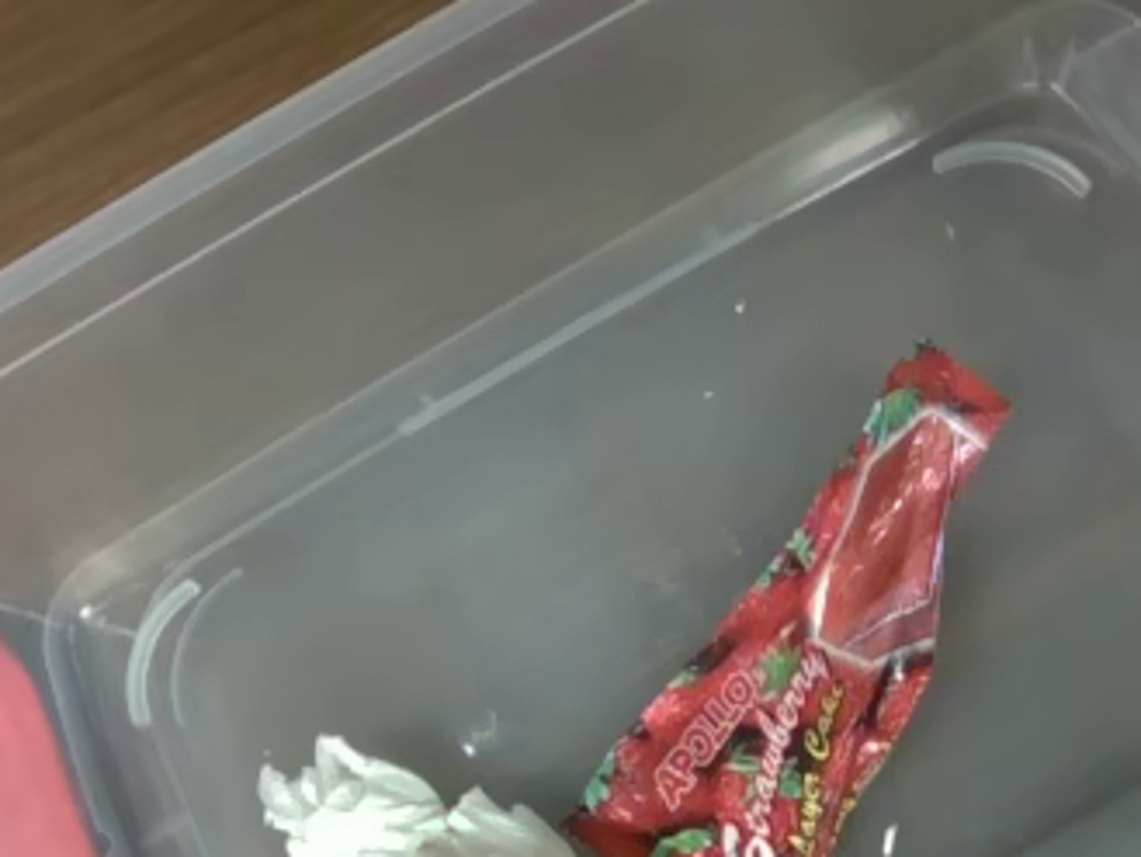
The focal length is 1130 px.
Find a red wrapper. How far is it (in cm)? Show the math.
Position in the image: (730, 782)
Endpoints: (741, 600), (921, 691)
Size in pixels = sqrt((921 - 741)^2 + (691 - 600)^2) = 202 px
Real size: about 4.3 cm
Depth = focal length * real size / size in pixels = 1130 * 4.3 / 202 = 24.1 cm
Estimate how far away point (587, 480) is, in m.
0.277
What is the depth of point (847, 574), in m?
0.245
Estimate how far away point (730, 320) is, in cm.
28.1
